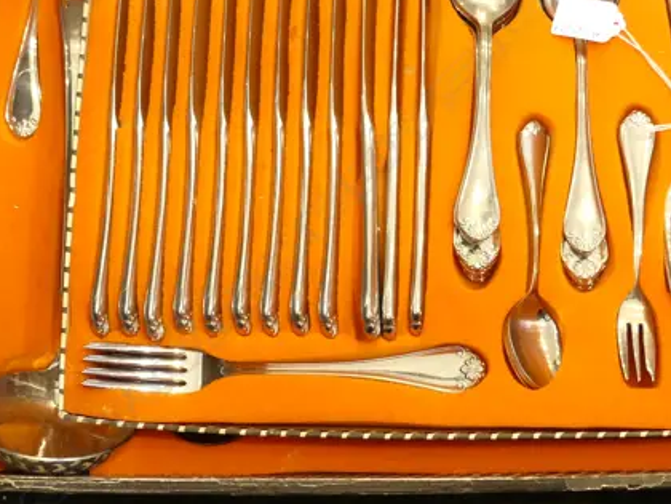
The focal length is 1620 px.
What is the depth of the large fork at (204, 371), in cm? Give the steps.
Endpoints: (83, 368), (486, 371)
Physical span ≈ 20.7 cm
Span in pixels = √((486 - 83)² + (371 - 368)²) = 403 px
Distance = focal length · physical span / span in pixels = 1620 · 20.7 / 403 = 83.2 cm
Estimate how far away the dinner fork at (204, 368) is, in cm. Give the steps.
Endpoints: (83, 368), (486, 371)
Physical span ≈ 20.7 cm
Span in pixels = √((486 - 83)² + (371 - 368)²) = 403 px
Distance = focal length · physical span / span in pixels = 1620 · 20.7 / 403 = 83.2 cm
